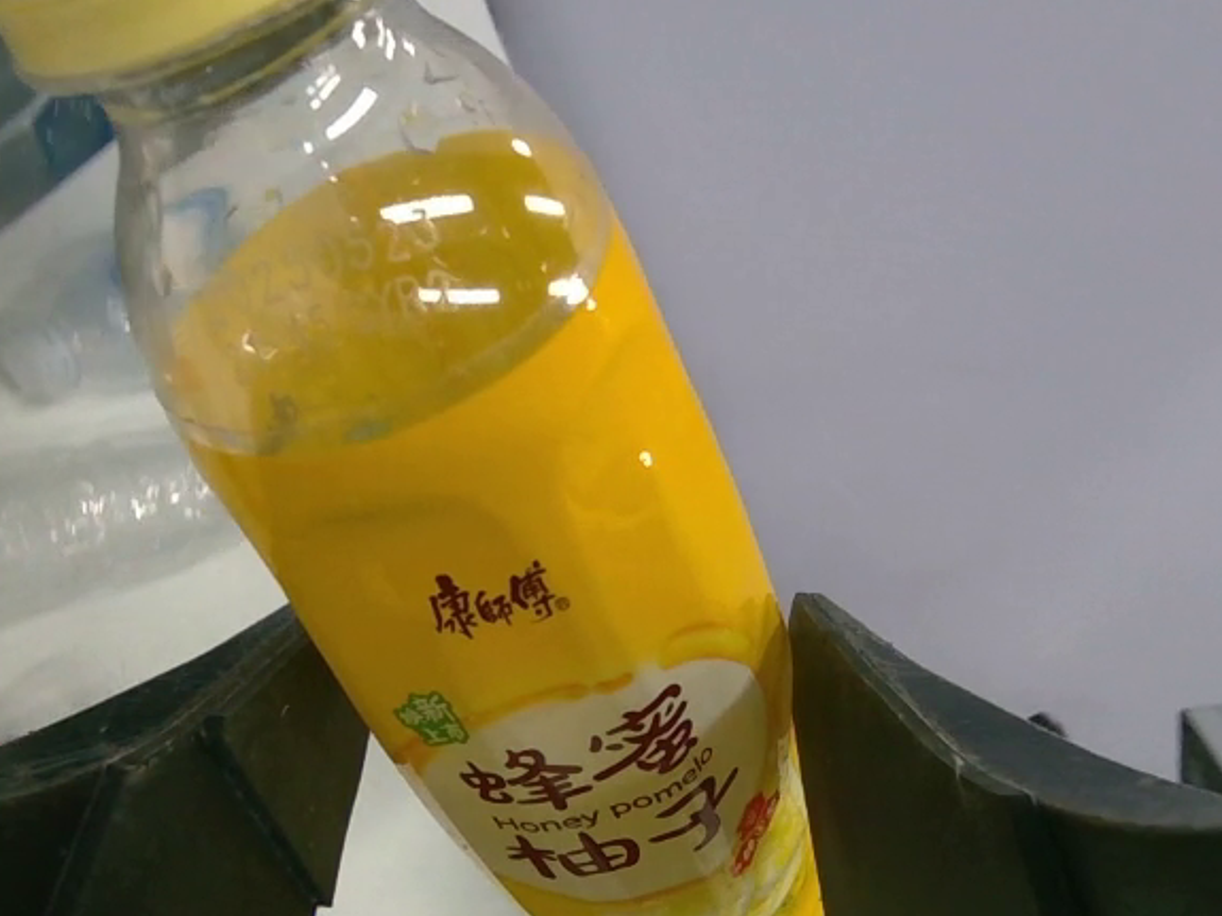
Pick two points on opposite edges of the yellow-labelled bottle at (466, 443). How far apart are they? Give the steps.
Real size ~ 5.0 cm
Endpoints: (252, 541), (674, 349)
Size in pixels = sqrt((674 - 252)**2 + (541 - 349)**2) = 464 px
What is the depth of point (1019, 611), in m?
0.758
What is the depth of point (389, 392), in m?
0.085
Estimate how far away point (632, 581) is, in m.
0.100
